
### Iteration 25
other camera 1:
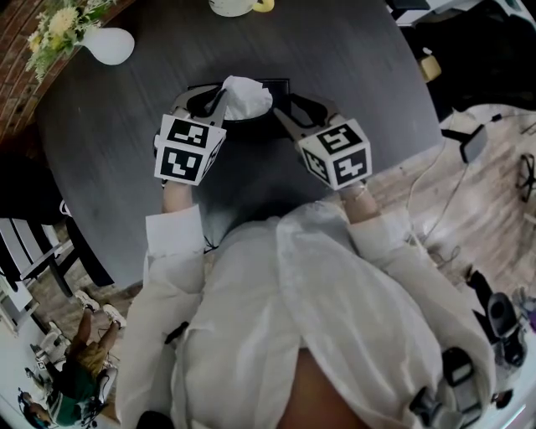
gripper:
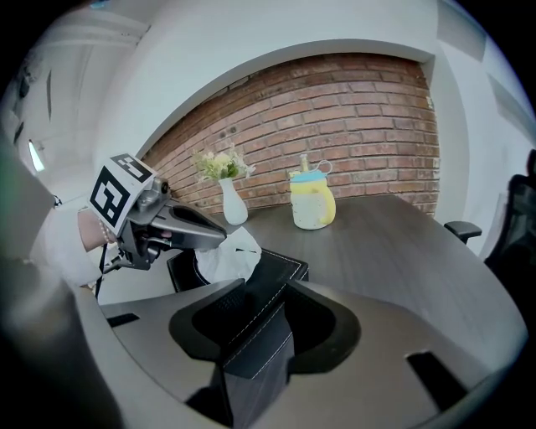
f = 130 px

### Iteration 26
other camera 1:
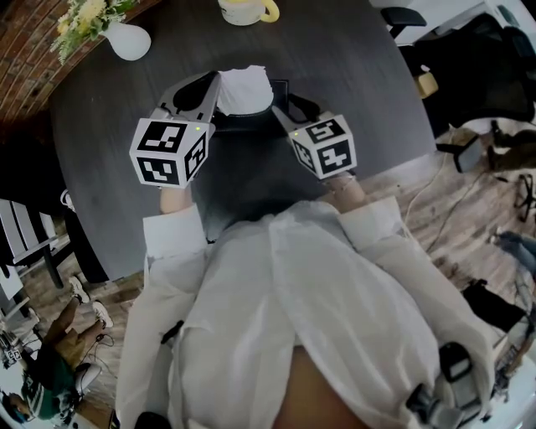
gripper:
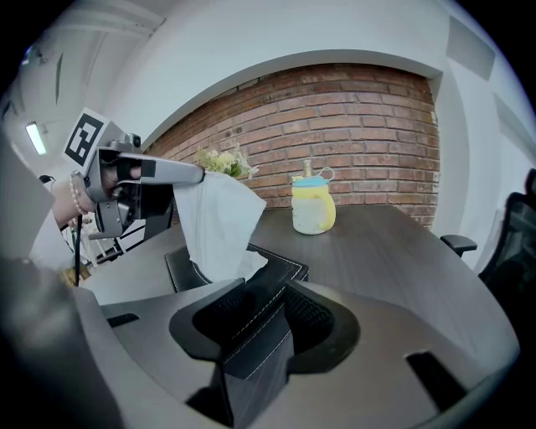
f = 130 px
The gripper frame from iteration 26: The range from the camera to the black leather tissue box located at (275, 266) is 0.135 metres.
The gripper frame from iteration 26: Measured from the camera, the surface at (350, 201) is 0.537 metres away.
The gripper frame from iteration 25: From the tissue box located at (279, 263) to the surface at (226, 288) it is 0.070 metres.
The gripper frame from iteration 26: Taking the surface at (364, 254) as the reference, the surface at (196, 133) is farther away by 0.421 metres.
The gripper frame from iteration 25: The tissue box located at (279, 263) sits 0.136 metres from the camera.
